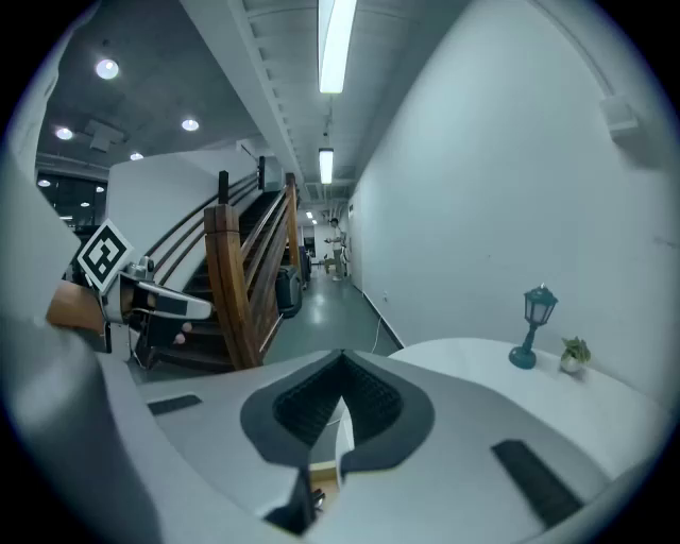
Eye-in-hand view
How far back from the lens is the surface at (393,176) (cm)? 135.1 centimeters
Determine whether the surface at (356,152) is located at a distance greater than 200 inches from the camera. nope
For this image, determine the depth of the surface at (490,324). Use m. 0.510 meters
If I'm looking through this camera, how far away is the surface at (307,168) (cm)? 295.0 centimeters
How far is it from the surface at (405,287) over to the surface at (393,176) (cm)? 103.1 centimeters
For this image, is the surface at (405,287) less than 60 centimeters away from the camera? nope
